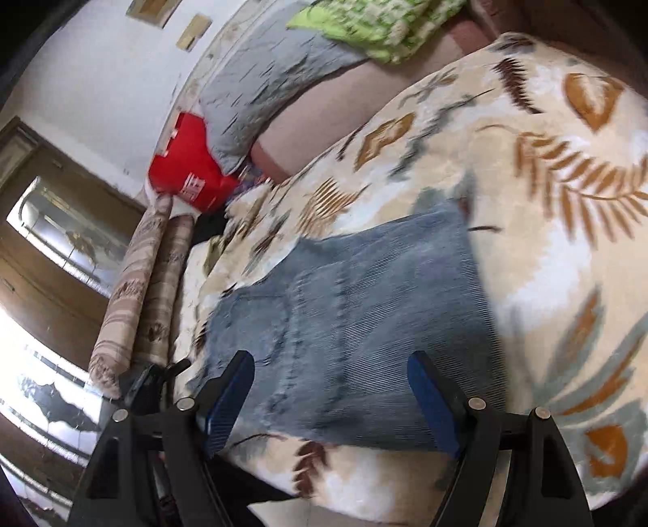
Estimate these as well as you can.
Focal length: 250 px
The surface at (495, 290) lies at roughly 0.15 m from the camera.
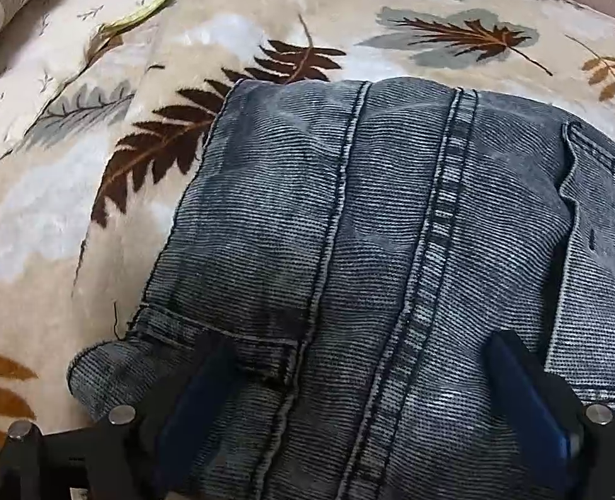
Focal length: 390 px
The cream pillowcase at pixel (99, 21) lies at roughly 0.28 m from the camera.
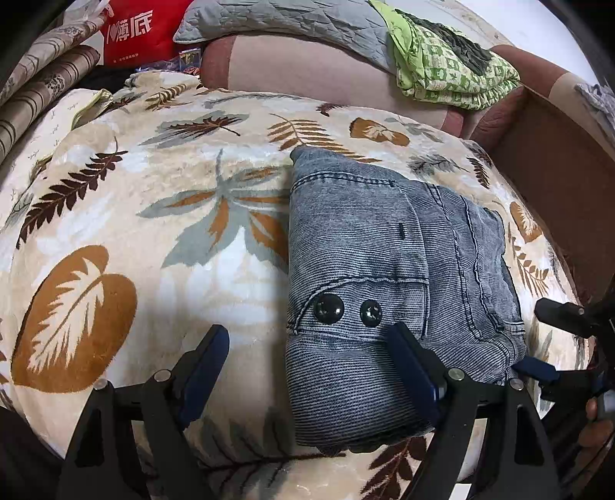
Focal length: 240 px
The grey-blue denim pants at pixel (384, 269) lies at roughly 0.12 m from the camera.
